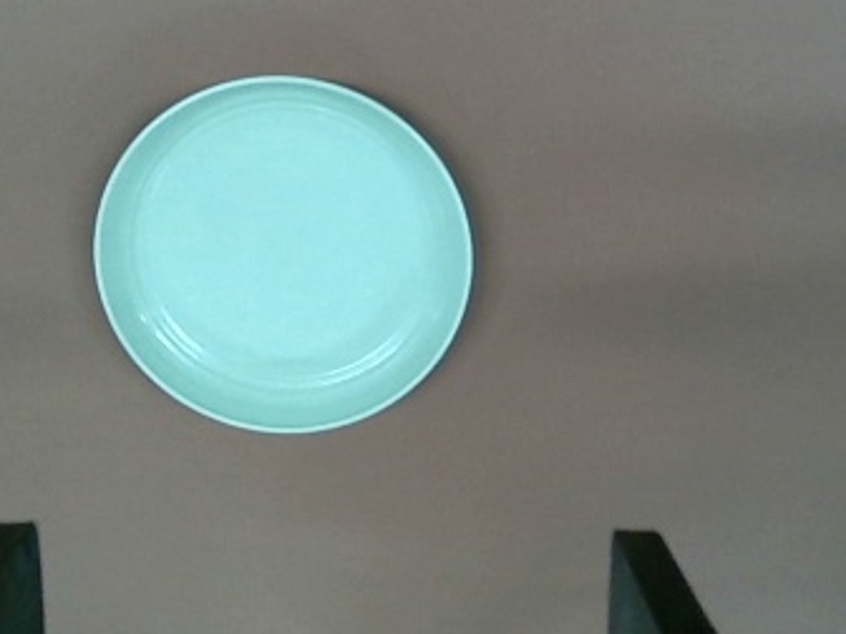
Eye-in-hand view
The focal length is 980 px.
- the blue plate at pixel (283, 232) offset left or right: 4.8 cm left
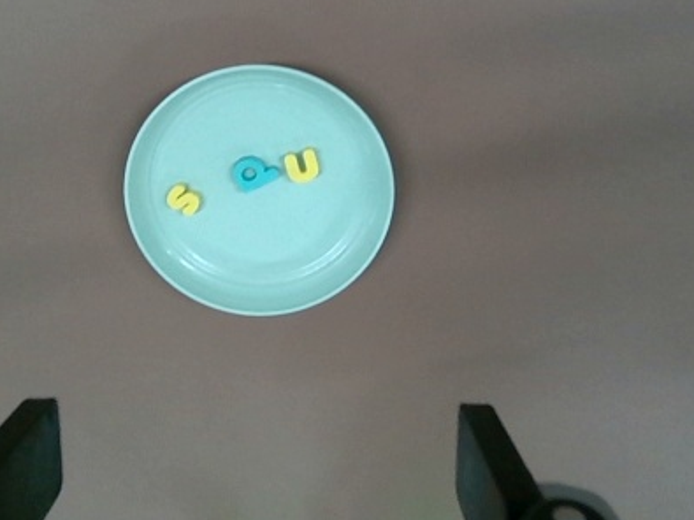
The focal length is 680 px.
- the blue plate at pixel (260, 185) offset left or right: 2.3 cm left
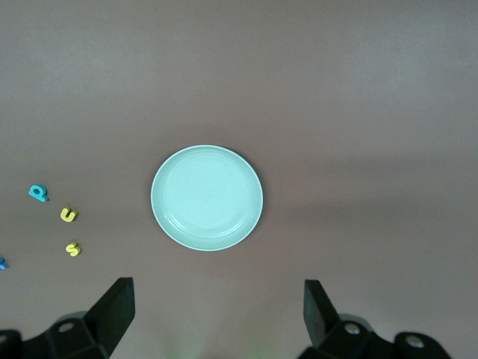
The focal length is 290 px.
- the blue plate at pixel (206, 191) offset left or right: 4.8 cm left
